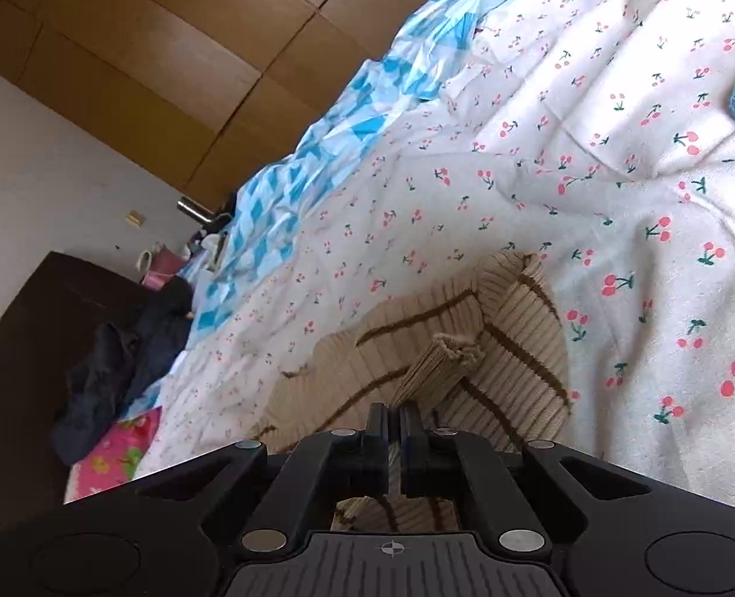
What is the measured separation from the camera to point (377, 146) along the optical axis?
537mm

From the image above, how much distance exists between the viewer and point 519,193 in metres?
0.270

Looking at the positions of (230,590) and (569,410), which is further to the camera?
(569,410)

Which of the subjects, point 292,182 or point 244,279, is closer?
point 244,279

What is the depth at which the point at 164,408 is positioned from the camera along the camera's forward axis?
822 millimetres

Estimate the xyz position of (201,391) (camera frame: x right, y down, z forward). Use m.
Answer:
(-0.269, 0.149, 0.666)

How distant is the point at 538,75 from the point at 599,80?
92mm

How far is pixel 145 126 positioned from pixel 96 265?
103.1 centimetres

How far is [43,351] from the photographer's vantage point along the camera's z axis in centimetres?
109.8

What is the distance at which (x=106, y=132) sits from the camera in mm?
2077

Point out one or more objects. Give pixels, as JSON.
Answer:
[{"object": "sleeve cuff", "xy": [456, 350]}]

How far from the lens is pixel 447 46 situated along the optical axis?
0.552 m

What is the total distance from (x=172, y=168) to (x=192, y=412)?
6.717 feet

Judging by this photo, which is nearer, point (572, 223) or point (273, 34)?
point (572, 223)

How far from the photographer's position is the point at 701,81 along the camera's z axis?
0.175 metres

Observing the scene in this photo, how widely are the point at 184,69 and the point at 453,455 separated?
7.896ft

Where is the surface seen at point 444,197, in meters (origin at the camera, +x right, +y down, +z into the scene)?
(0.063, -0.083, 0.352)

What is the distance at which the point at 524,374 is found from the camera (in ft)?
0.621
